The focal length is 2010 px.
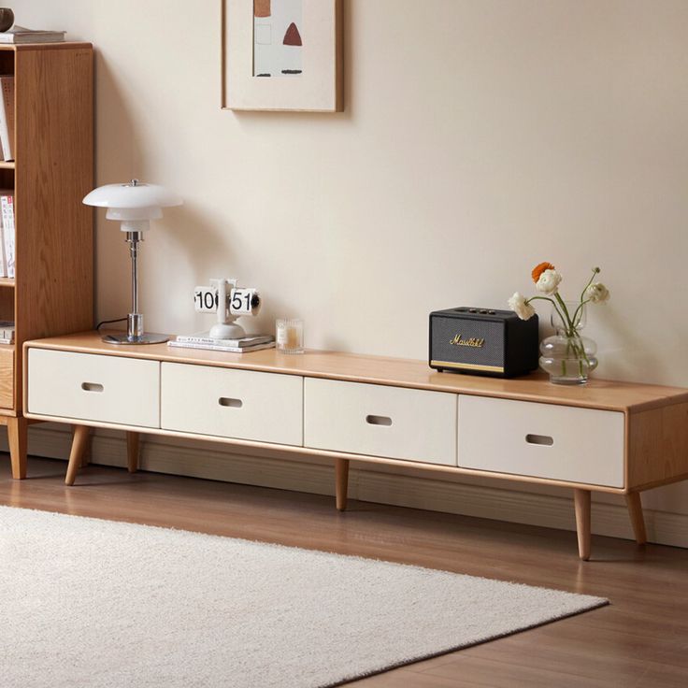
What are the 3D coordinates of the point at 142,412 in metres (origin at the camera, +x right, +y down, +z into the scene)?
(-0.62, 0.21, 6.20)

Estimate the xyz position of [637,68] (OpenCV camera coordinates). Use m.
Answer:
(0.79, -0.74, 5.38)

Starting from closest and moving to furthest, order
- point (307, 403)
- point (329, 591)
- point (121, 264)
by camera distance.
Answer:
point (329, 591) → point (307, 403) → point (121, 264)

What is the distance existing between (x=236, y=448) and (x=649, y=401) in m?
1.85

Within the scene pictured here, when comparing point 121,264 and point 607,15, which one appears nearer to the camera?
point 607,15

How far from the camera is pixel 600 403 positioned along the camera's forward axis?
200 inches

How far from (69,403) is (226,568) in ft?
4.67

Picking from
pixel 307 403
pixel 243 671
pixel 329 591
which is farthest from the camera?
pixel 307 403

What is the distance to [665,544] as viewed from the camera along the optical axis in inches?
219

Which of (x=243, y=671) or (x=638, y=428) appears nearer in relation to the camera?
(x=243, y=671)

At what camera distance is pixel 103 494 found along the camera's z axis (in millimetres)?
6333

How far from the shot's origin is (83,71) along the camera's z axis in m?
6.68

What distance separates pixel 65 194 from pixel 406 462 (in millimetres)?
1757

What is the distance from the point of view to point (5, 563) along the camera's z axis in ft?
17.0

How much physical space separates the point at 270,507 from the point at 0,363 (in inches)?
42.9

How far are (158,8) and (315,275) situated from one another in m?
1.05

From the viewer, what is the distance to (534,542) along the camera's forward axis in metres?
5.58

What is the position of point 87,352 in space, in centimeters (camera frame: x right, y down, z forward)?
(-81, 3, 631)

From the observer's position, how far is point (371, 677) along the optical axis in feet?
13.4

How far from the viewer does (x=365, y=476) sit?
6270mm

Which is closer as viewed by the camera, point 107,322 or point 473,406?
point 473,406

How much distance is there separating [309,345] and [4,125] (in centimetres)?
124

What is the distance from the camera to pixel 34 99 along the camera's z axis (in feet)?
21.1
